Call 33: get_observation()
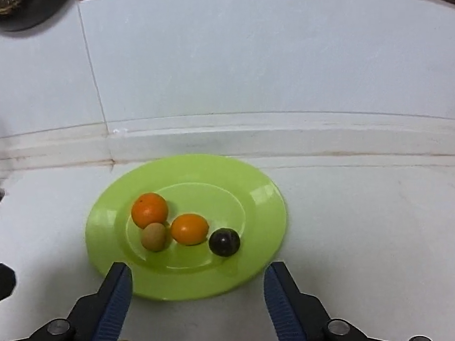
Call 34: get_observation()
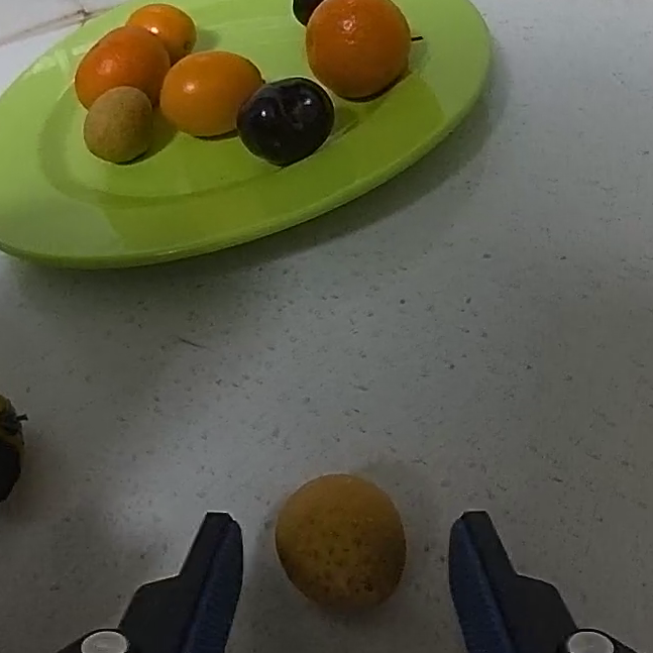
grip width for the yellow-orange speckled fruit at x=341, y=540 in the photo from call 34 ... 26mm
